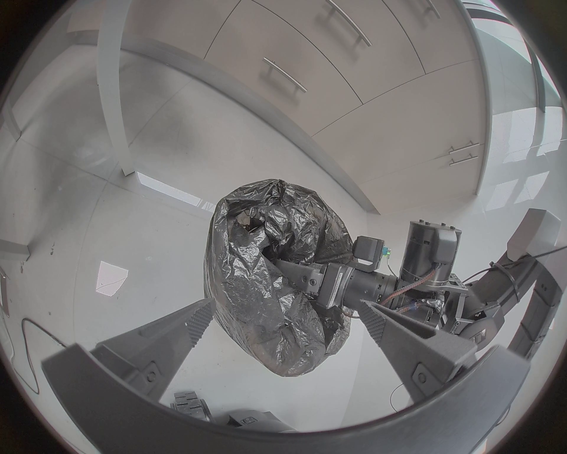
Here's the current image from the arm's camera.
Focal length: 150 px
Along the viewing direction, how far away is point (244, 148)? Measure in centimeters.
46.7 centimetres
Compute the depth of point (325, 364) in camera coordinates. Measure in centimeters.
54.8 centimetres
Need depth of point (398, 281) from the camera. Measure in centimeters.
14.1 centimetres
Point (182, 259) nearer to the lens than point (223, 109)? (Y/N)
Y
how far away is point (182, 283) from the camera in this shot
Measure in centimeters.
29.4 centimetres
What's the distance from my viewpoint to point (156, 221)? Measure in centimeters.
28.0 centimetres
